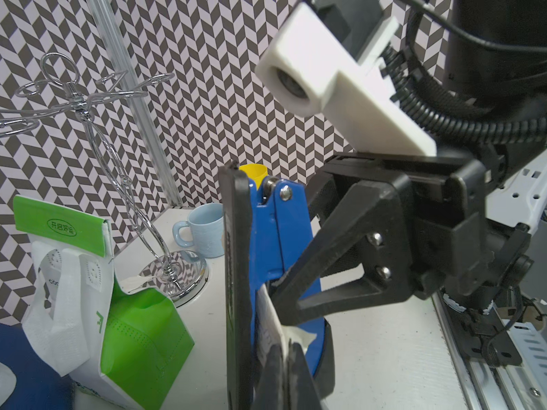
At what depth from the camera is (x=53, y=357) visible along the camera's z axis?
201 millimetres

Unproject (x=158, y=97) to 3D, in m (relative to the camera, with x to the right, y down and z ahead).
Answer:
(-0.313, -0.272, 0.644)

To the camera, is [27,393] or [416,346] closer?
[27,393]

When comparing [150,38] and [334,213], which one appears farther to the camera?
[150,38]

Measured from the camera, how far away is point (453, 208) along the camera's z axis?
9.8cm

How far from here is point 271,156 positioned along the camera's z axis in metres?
0.65

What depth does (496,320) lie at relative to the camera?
0.32m

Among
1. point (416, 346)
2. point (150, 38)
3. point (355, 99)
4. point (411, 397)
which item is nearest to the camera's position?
point (355, 99)

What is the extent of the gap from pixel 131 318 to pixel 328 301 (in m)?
0.26

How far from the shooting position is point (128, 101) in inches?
24.99

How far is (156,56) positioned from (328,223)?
2.217 ft

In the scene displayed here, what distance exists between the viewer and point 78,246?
8.23 inches

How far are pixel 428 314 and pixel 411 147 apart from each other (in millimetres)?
366

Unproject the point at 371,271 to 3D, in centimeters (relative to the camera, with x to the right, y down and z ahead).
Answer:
(5.3, 3.4, 12.1)

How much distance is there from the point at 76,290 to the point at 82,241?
0.04 m

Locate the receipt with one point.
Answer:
[265, 316]

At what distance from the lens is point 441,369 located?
0.29 metres

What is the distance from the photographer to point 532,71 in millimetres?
106
